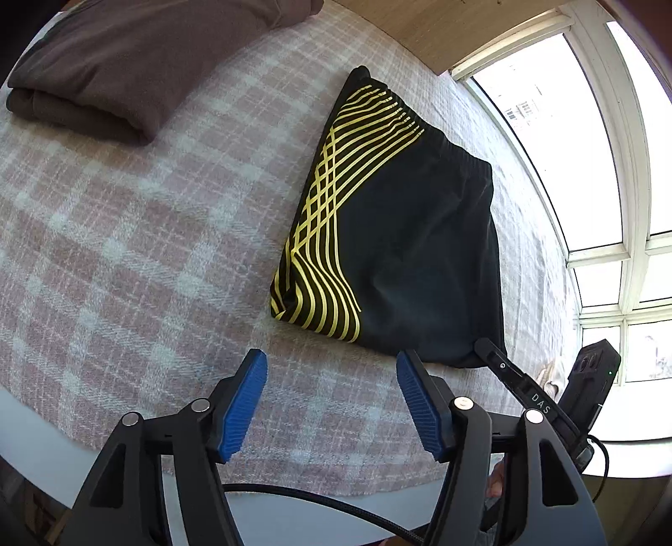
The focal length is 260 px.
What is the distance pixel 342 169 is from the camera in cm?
16.3

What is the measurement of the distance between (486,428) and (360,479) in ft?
0.482

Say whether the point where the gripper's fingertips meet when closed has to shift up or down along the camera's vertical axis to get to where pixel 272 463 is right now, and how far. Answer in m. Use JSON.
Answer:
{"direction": "down", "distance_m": 0.073}

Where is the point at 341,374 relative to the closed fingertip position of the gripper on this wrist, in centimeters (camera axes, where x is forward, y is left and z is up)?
(2.4, -0.6, -2.3)

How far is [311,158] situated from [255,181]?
0.149 ft

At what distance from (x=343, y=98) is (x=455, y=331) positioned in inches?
8.71

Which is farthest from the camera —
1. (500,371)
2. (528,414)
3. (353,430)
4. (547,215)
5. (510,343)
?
(547,215)

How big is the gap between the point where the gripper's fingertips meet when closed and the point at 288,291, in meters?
0.037

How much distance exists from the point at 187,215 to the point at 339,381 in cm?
13.1

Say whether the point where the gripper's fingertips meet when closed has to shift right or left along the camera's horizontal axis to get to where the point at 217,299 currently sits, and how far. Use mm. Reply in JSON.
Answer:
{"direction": "left", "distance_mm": 57}

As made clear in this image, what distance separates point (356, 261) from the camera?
16.4cm

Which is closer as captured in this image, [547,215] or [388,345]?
[388,345]

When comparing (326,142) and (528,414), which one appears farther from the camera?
(326,142)

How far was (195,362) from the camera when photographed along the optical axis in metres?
0.112

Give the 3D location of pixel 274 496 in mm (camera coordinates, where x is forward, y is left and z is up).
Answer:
(117, 36, -134)

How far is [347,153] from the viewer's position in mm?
167

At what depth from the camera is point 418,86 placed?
0.896 ft

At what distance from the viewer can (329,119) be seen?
6.70 inches

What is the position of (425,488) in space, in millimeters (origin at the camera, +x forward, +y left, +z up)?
(190, -96, -212)

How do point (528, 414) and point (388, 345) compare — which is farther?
point (388, 345)

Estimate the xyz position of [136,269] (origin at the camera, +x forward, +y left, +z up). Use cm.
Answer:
(10.1, 9.6, 0.6)

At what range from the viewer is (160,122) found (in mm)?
101

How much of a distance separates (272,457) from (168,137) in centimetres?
19.7

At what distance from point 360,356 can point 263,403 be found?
0.228 ft

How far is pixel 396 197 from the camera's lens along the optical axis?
18.6 centimetres

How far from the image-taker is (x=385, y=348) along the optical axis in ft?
0.553

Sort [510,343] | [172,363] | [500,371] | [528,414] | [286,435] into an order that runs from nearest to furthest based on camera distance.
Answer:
[528,414]
[172,363]
[286,435]
[500,371]
[510,343]
